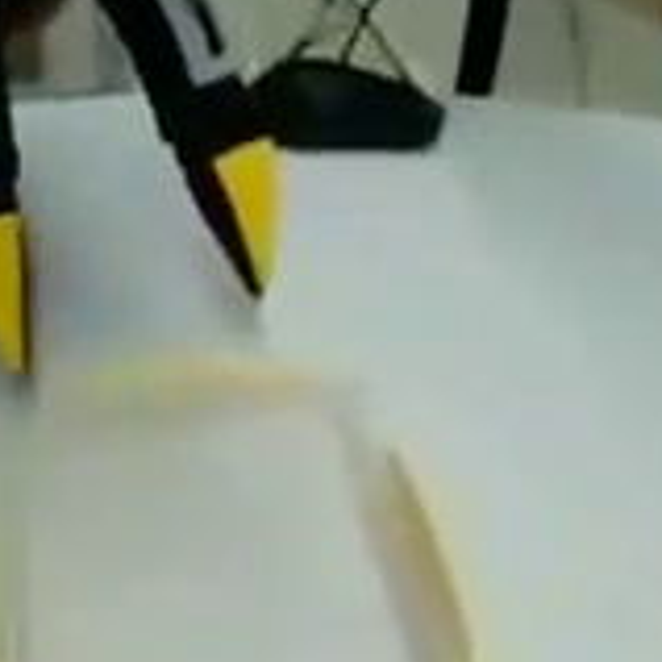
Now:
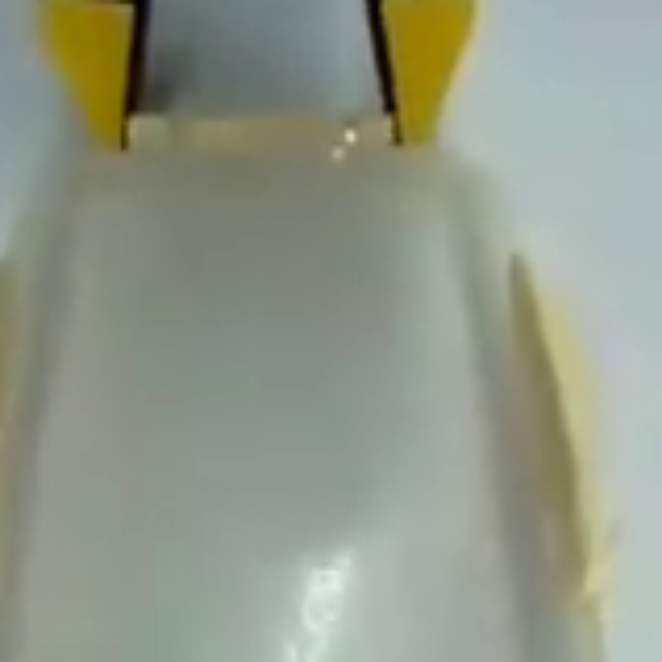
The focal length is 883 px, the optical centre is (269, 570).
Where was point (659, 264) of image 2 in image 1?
[469, 415]
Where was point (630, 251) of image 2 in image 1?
[444, 409]
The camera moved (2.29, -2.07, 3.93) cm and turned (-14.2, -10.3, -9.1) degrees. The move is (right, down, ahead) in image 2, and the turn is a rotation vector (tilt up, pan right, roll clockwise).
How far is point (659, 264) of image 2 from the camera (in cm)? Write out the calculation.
Match in image 1: (469, 415)
Lens distortion: too large to triangulate
Estimated depth ≈ 19.2 cm
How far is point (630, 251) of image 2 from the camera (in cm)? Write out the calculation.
Match in image 1: (444, 409)
Lens distortion: too large to triangulate
Estimated depth ≈ 19.4 cm
